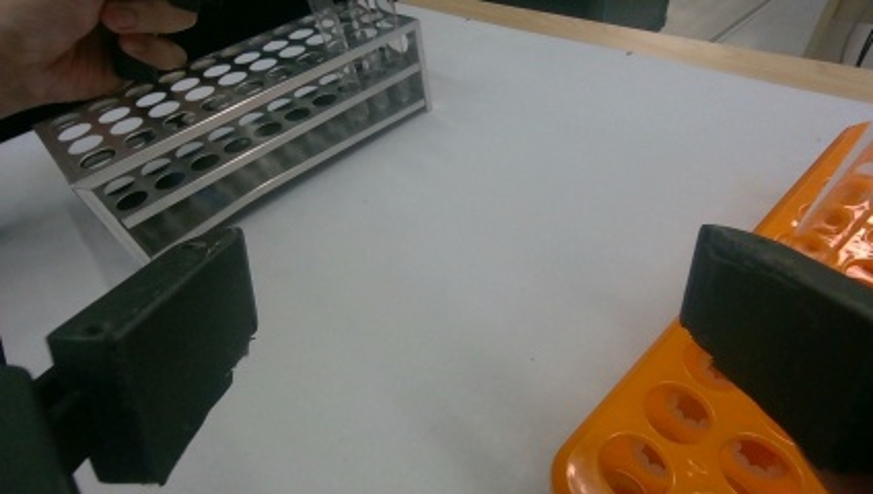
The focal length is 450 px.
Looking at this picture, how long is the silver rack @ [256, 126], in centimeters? 23.9 cm
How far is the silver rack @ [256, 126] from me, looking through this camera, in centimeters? 29.9 cm
